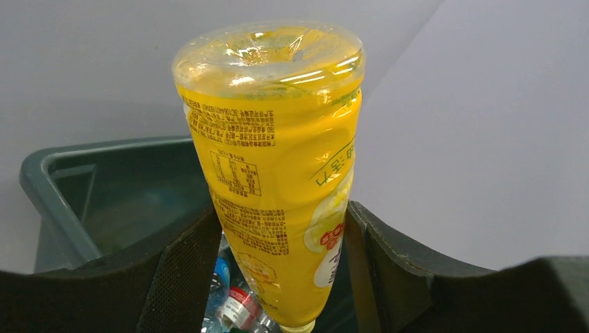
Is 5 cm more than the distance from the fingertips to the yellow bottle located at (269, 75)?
No

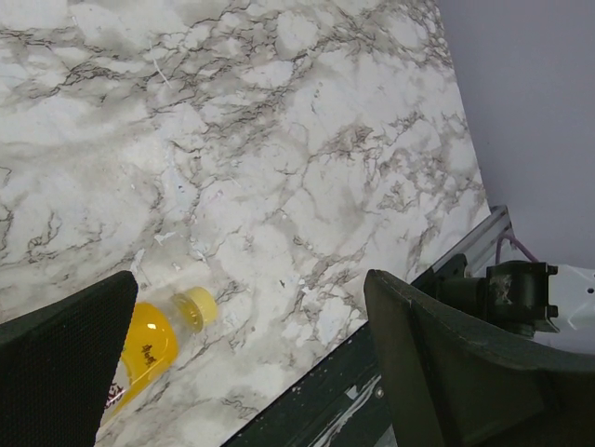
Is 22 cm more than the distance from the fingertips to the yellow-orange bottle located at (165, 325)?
Yes

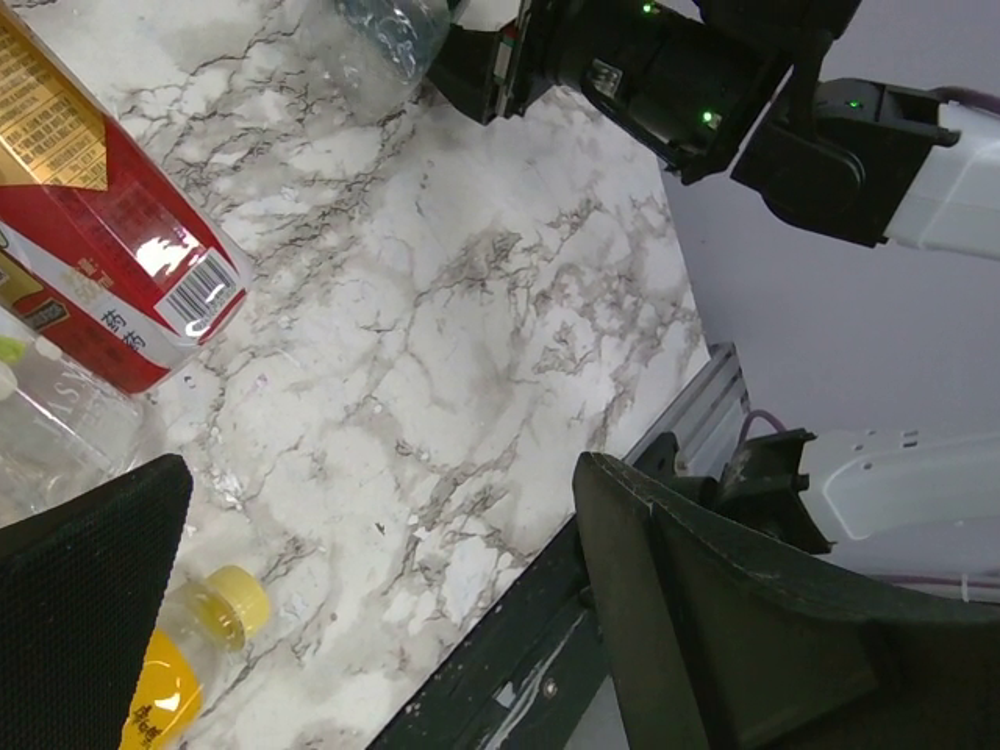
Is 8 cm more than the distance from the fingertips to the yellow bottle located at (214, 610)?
No

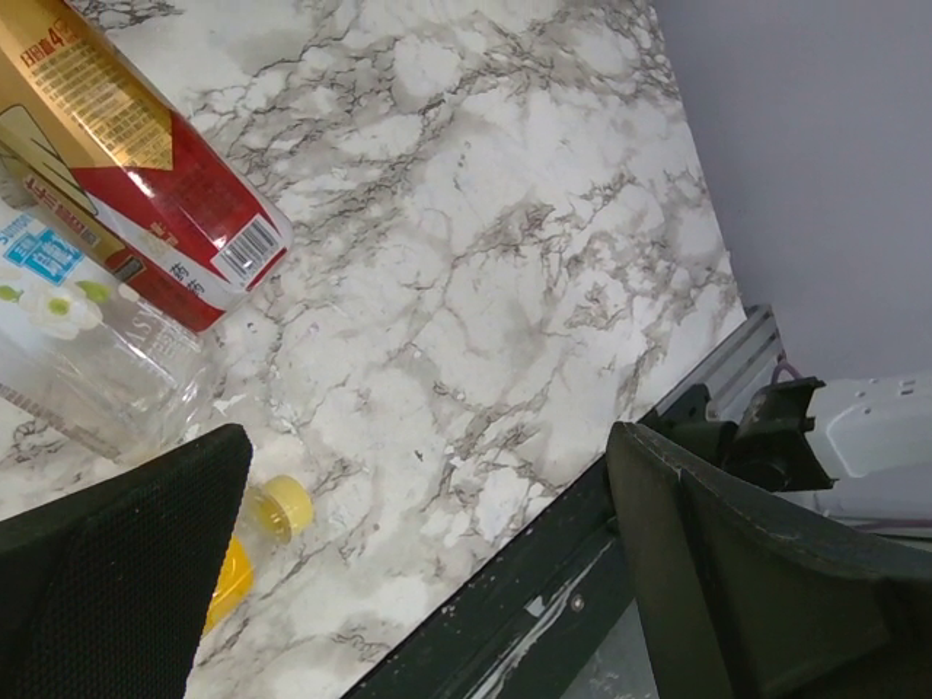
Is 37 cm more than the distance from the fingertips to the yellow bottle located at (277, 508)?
Yes

